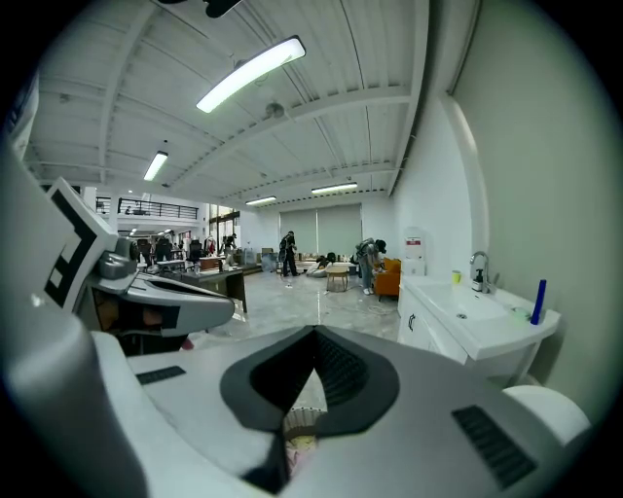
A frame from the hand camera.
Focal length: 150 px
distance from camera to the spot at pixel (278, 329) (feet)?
Maybe 6.1ft.
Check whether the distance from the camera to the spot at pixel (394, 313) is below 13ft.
Yes
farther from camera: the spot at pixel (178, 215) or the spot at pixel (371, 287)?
It's the spot at pixel (178, 215).
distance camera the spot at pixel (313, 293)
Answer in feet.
About 11.0ft.
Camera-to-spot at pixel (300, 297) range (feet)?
It's 10.2ft away.
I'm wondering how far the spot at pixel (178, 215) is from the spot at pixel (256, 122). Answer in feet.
About 16.3ft, straight-line.
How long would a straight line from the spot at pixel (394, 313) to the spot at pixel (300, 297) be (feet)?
About 6.2ft, straight-line.
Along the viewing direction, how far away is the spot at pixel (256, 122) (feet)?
It's 5.4ft away.
